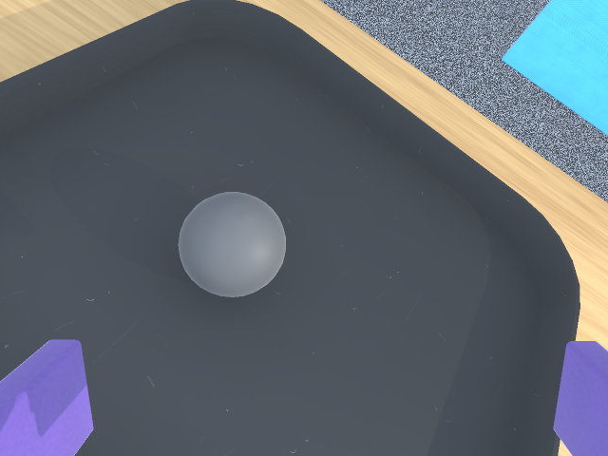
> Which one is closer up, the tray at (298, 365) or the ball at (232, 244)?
ball
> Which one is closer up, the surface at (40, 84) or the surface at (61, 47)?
surface at (40, 84)
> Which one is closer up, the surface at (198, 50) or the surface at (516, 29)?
surface at (198, 50)
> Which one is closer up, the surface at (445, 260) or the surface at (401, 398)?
surface at (401, 398)
